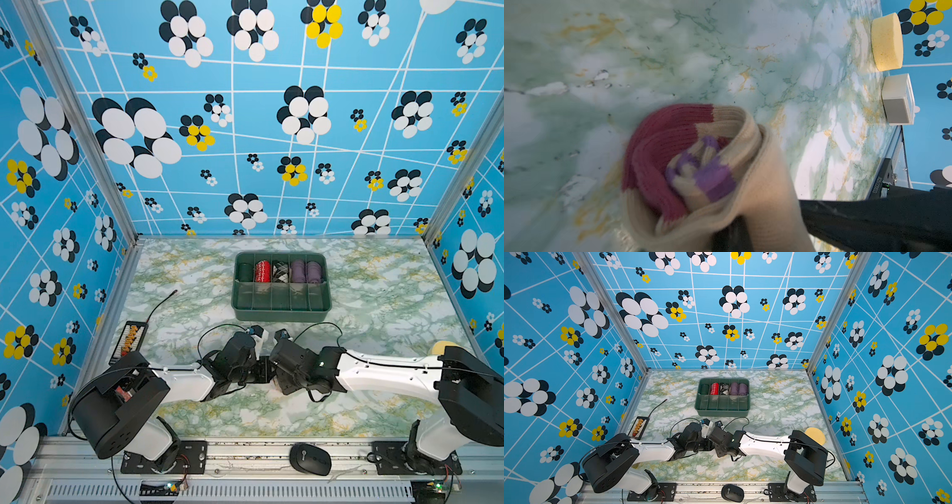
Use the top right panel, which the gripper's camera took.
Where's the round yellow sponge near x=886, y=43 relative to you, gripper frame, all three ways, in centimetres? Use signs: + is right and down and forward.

(29.5, -1.1, 32.9)

